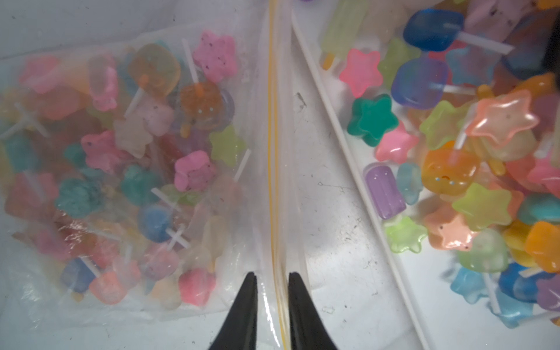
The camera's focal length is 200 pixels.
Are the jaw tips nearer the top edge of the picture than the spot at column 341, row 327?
Yes.

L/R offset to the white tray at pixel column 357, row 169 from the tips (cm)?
Best guess: 4.6 centimetres to the right.

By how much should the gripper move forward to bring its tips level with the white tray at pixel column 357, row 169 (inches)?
Close to 1.5 inches.

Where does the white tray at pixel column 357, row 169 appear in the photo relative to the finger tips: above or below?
The white tray at pixel column 357, row 169 appears above the finger tips in the photo.

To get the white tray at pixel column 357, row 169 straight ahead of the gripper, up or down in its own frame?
You'd move up.

